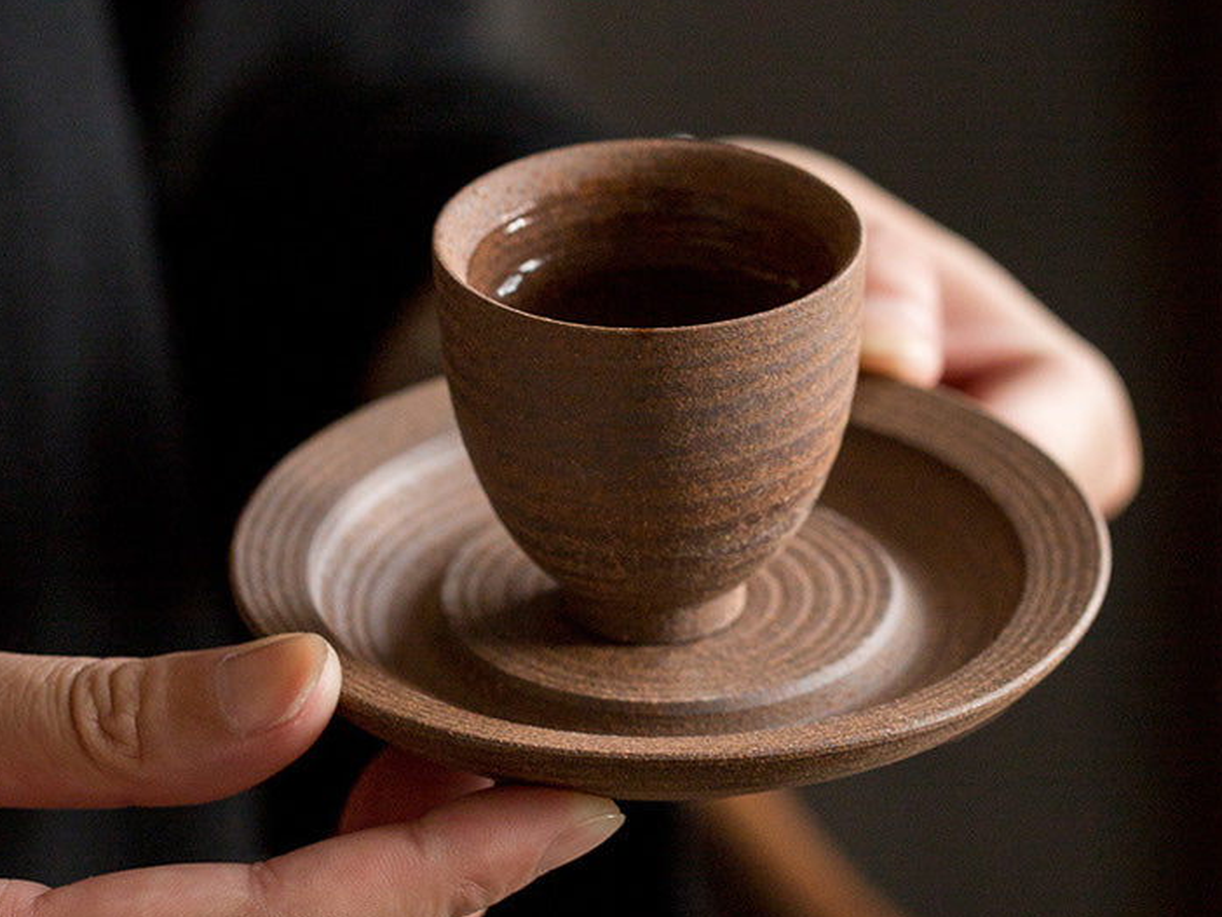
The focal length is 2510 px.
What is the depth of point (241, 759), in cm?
29.2
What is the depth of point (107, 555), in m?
0.40
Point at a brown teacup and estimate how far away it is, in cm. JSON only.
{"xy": [651, 366], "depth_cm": 30.9}
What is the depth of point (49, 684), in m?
0.29
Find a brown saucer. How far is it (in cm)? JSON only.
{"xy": [727, 705], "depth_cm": 33.1}
